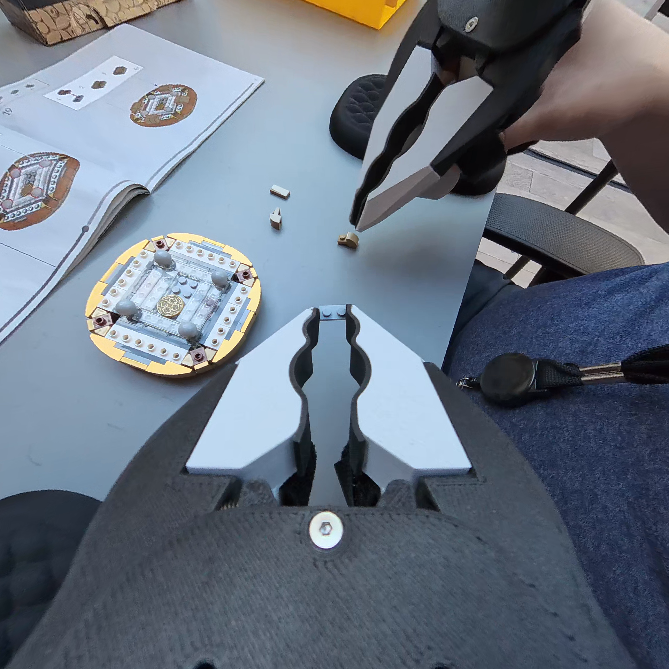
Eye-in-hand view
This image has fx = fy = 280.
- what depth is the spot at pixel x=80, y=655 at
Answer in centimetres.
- 3.8 centimetres
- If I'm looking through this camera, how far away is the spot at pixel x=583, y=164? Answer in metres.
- 1.521 metres
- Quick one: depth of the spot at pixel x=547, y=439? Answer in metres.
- 0.140 metres
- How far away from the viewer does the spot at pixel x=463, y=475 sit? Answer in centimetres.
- 6.3 centimetres
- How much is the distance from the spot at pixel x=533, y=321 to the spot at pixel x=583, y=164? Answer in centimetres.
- 201.7 centimetres
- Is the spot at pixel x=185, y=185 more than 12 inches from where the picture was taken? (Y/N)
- N
